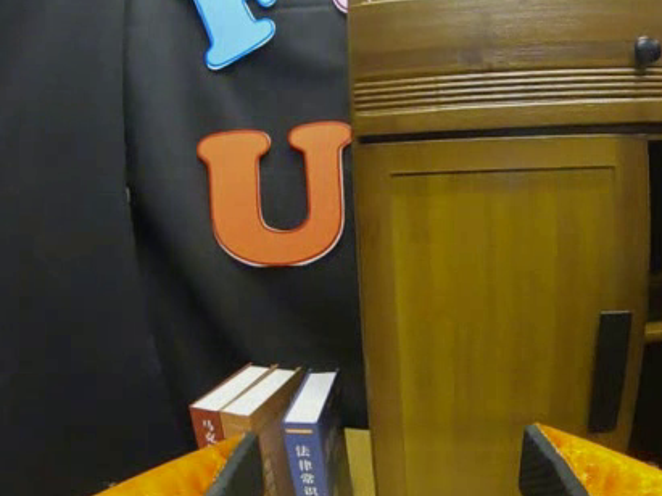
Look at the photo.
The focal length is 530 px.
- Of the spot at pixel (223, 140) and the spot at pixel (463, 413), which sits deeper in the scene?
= spot at pixel (223, 140)
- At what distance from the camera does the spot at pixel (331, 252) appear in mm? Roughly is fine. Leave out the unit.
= 921
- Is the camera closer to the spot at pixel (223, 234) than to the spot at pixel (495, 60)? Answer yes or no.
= No.
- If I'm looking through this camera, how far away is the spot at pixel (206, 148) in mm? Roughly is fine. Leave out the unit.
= 943
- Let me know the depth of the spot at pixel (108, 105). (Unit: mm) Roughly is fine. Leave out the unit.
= 876
